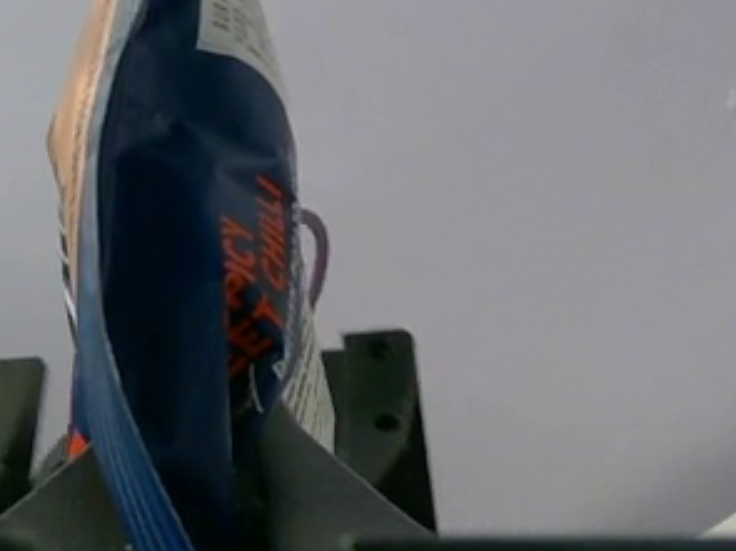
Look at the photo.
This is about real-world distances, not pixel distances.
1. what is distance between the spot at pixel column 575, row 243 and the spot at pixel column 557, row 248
Approximately 1.5cm
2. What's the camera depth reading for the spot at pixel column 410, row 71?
Approximately 79.7cm
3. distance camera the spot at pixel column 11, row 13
Approximately 73.7cm
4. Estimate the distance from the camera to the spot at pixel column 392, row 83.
Approximately 79.5cm
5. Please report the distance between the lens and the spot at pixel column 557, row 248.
Approximately 83.6cm
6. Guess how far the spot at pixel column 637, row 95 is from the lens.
Approximately 83.2cm
